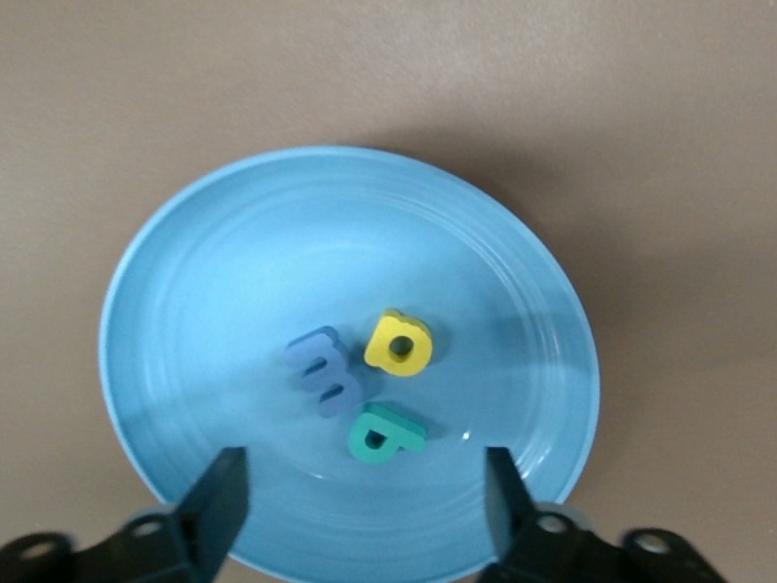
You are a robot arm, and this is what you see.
[request] Where does the blue plate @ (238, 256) sit laterally compared with the fingertips (cm)? No need to be exact. Just the number. Count right as positive.
[reply] -5
[request] How far must the end effector move forward until its tips are level with the blue plate (cm)? No need to be exact. Just the number.
[reply] 4
